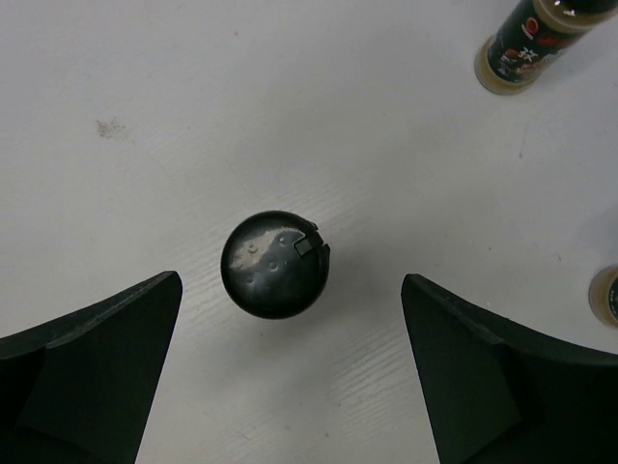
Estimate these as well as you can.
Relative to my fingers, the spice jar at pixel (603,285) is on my right.
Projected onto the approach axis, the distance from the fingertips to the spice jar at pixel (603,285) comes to 4 cm.
